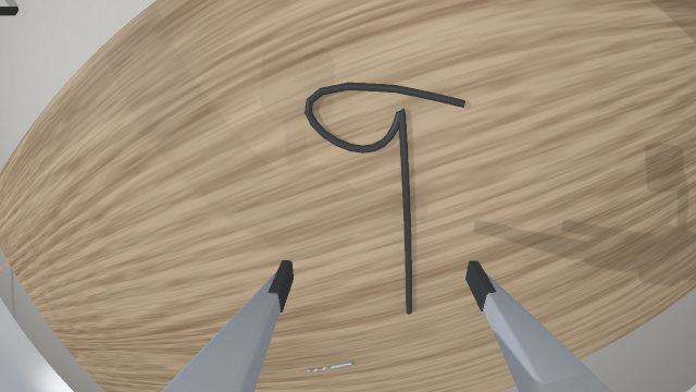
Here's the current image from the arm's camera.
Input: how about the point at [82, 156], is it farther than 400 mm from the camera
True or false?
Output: false
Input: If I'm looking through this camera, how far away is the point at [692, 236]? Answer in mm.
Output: 238
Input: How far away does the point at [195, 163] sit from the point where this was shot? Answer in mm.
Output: 250
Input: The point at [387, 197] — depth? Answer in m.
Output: 0.250
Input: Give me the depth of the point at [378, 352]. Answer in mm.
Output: 316
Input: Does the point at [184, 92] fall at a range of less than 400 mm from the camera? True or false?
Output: true
